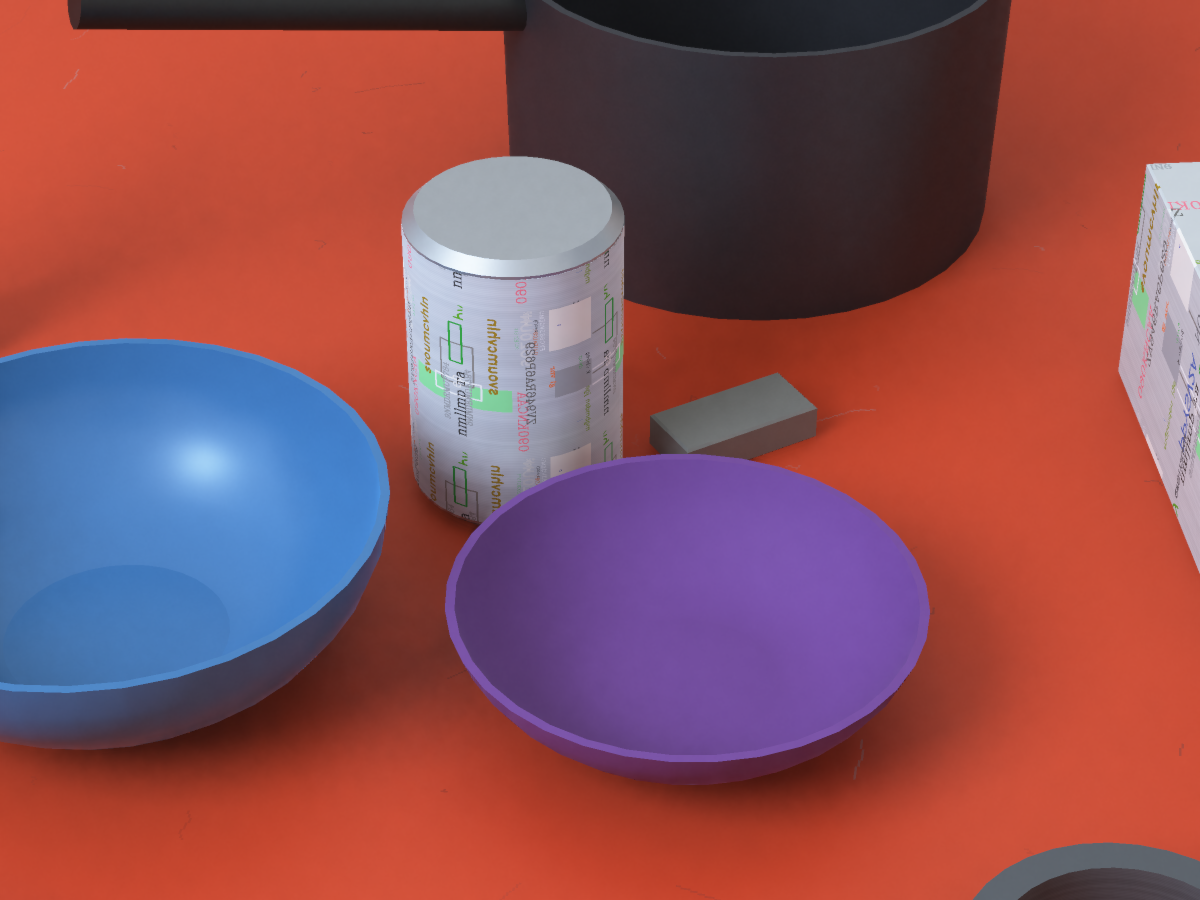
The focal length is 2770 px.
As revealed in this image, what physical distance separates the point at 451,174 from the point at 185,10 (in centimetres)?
12.9

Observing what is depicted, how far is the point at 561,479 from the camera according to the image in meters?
0.914

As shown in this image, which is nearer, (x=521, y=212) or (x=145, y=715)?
(x=145, y=715)

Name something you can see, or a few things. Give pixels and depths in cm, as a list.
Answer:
- can (511, 329): 90.1 cm

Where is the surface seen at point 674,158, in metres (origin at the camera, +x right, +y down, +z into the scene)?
(0.028, -0.108, 1.022)

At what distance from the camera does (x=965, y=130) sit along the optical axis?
1.054 m

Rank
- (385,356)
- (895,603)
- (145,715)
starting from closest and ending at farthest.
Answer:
(145,715), (895,603), (385,356)

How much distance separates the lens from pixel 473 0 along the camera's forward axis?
1030mm

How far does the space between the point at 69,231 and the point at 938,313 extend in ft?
1.142

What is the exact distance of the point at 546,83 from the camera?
104.5cm

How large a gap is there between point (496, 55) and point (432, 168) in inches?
3.99

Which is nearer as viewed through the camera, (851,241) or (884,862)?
(884,862)

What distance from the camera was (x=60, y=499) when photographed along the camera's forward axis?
944 millimetres

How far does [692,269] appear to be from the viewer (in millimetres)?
1050

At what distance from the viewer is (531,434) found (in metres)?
0.926

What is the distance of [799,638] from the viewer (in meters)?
0.900

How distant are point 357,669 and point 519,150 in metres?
0.276

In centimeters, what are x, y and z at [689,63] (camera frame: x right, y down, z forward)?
(3.2, -13.9, 99.6)
